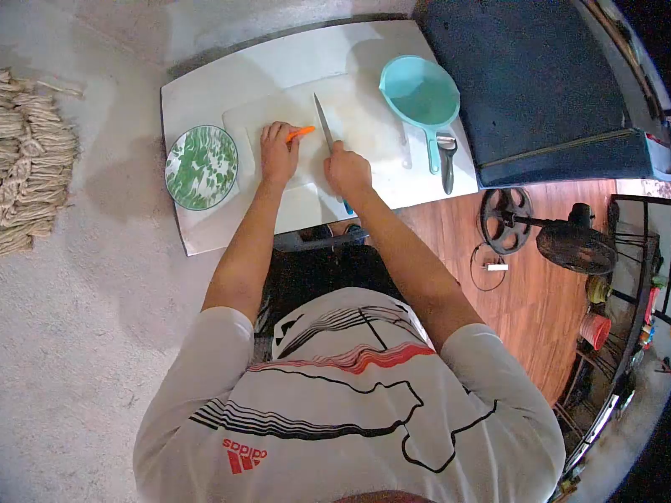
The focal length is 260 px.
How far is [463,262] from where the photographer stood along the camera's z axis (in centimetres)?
145.9

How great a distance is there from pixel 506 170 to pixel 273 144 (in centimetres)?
61.8

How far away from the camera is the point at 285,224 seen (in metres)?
0.587

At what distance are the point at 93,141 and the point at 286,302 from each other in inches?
23.55

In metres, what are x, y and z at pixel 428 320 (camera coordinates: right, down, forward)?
(0.146, 0.105, 0.371)

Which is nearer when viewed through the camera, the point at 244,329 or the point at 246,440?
the point at 246,440

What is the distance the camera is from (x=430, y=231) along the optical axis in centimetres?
143.5

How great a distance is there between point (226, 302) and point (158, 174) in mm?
486

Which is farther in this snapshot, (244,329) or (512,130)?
(512,130)

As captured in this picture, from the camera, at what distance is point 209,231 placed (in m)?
0.587

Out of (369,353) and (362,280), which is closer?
(369,353)

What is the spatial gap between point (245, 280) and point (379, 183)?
378 mm

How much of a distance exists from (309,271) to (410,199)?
297 mm

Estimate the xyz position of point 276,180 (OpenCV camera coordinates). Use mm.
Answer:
(-117, -143, 494)

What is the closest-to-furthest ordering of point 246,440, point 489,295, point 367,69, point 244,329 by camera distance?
point 246,440, point 244,329, point 367,69, point 489,295

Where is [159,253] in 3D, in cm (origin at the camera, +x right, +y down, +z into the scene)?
(-44.1, 0.8, 53.9)

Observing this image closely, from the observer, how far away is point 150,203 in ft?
1.720

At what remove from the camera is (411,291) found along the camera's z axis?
1.293 ft

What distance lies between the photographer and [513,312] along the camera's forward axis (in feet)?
4.875

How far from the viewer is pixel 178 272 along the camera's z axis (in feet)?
1.992

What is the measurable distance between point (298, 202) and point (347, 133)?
0.655 ft

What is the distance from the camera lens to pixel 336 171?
502mm

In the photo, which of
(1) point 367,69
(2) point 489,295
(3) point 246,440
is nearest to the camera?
(3) point 246,440
